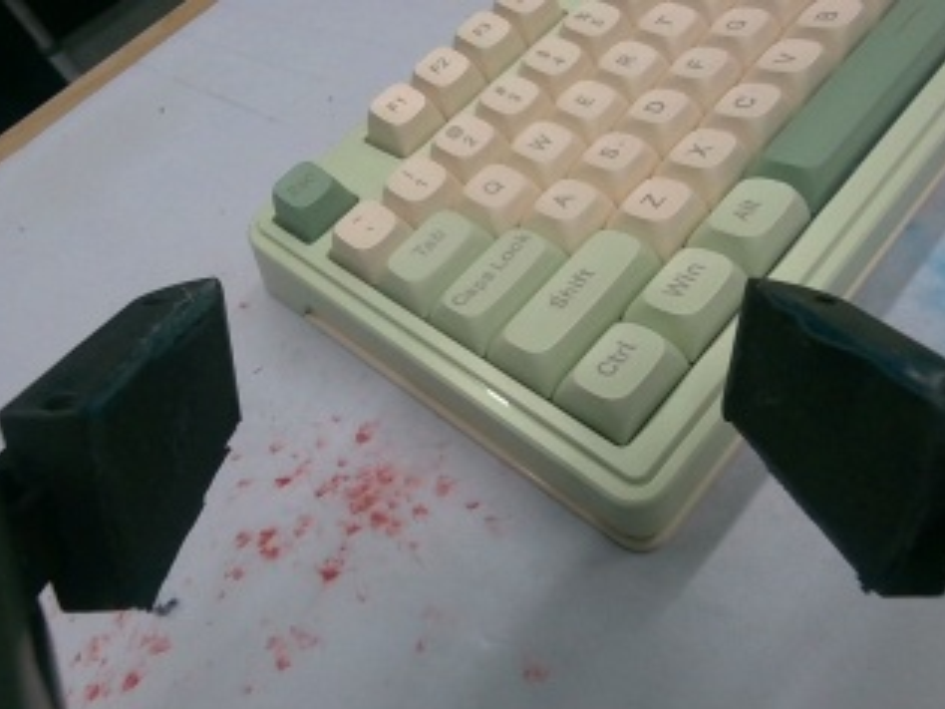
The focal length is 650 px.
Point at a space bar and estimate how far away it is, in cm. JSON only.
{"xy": [811, 157], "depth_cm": 14.3}
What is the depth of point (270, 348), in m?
0.202
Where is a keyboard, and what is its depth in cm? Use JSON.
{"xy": [632, 154], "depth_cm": 15.8}
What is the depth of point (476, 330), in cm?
14.4
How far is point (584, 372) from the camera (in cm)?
12.8
